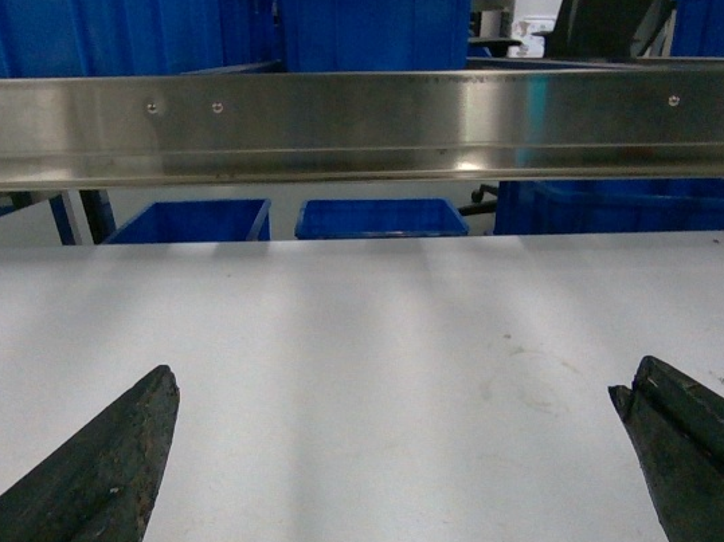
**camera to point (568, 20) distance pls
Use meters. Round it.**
Estimated at 1.86 m.

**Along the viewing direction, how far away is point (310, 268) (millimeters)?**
It's roughly 541 mm from the lens.

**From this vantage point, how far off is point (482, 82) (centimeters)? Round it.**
Somewhere near 48 cm.

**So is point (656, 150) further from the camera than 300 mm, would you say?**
yep

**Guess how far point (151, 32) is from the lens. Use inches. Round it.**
Point (151, 32) sits about 21 in away.

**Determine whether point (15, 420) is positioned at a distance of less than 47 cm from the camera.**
yep

